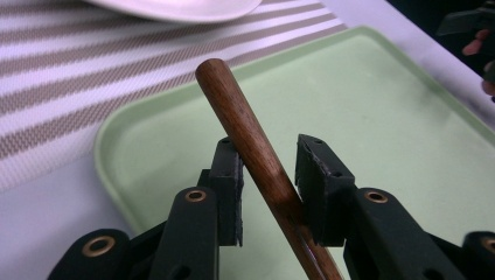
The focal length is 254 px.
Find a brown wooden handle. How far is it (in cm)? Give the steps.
Position in the image: (245, 125)
Edge pixels: (253, 181), (281, 165)
Size in the image = √((281 - 253)² + (181 - 165)²) = 32 px
Physical size ≈ 1.1 cm
Depth = focal length × physical size / size in the image = 254 × 1.1 / 32 = 8.7 cm
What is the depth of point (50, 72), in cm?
14.5
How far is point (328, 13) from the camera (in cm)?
34.7
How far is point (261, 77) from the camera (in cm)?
21.1
